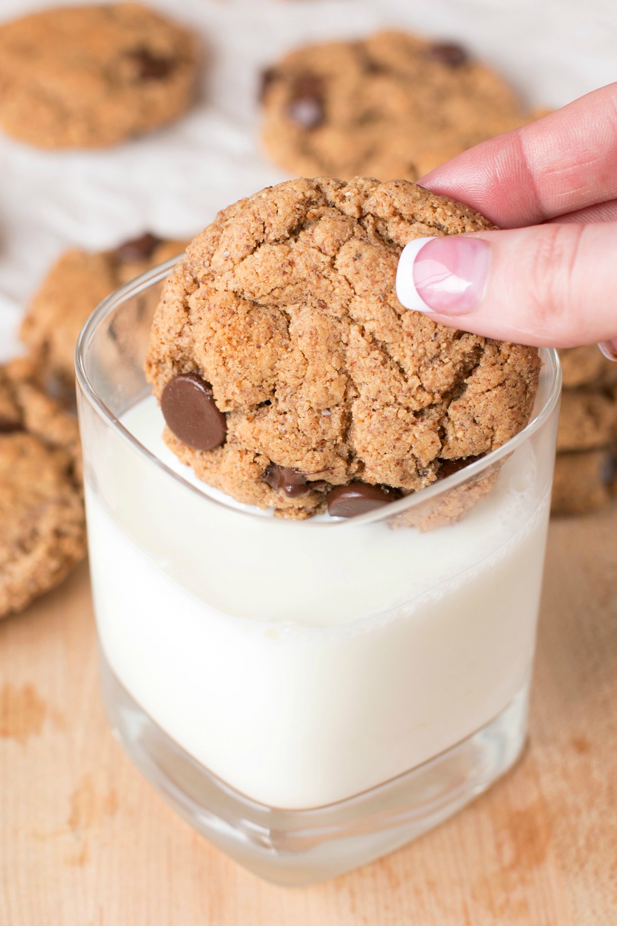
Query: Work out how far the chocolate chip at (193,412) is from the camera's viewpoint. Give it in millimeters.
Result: It's about 241 mm away.
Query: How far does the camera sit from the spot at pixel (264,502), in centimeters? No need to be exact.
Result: Approximately 25 cm.
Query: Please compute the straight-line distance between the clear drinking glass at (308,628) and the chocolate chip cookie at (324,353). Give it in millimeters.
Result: Roughly 42 mm in a straight line.
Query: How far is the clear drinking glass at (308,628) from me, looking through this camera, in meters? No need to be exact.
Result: 0.23 m, roughly.
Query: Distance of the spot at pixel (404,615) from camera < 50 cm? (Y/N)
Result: Y.
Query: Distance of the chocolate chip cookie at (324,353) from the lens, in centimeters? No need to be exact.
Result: 23 cm or so.
